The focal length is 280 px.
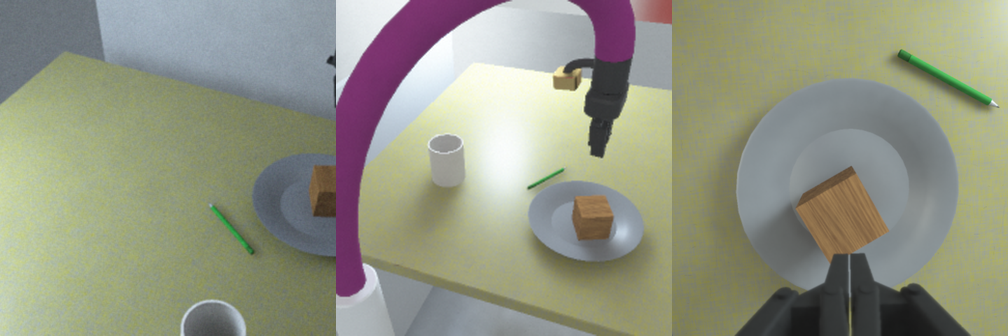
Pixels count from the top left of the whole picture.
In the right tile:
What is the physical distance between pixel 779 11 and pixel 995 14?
224mm

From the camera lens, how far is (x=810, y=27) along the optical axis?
280 millimetres

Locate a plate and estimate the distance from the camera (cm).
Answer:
[833,143], 29.0 cm

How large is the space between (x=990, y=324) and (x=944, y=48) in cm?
32.9

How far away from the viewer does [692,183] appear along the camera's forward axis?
29.6 cm

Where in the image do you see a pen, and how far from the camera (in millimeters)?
(946, 78), 281 millimeters

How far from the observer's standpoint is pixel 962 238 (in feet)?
1.021

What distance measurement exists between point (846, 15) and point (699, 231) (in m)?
0.270

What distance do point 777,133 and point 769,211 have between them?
0.265 ft

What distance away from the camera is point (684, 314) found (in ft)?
1.025

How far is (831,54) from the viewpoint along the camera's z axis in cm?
28.3

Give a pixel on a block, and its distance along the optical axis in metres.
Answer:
[840, 214], 0.238 metres

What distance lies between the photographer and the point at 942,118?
29.4 cm

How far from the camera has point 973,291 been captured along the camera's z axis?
1.048 feet

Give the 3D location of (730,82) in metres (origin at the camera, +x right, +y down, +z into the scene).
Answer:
(-0.109, -0.086, 0.284)

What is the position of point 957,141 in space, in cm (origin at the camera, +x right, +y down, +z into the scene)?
(13.0, -2.9, 29.7)

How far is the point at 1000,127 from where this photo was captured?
0.297 m
